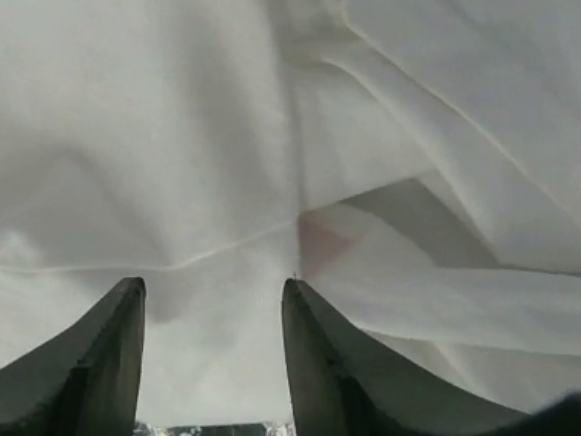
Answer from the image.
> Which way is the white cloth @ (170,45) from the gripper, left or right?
left
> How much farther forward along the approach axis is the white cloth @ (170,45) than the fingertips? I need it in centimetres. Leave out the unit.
10.1
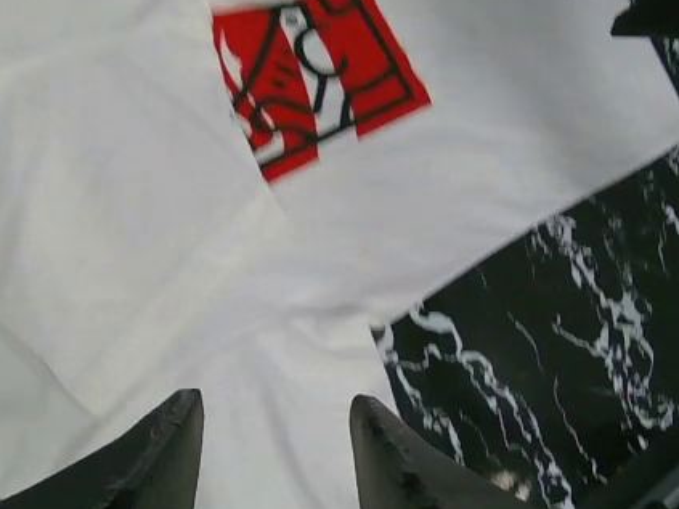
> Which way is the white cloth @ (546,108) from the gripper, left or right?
right
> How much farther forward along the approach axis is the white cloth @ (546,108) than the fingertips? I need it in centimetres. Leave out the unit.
37.1
